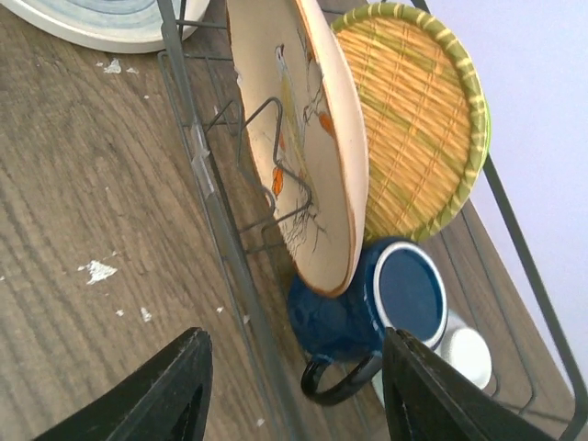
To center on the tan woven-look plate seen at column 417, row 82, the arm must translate right.
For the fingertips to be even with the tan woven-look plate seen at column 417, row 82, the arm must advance 18.0 centimeters.
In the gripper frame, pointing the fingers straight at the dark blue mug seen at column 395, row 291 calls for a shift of 6.3 centimeters right and 6.7 centimeters down.
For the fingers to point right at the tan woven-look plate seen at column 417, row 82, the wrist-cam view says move up.
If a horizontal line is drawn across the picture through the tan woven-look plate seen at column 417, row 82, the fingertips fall below it.
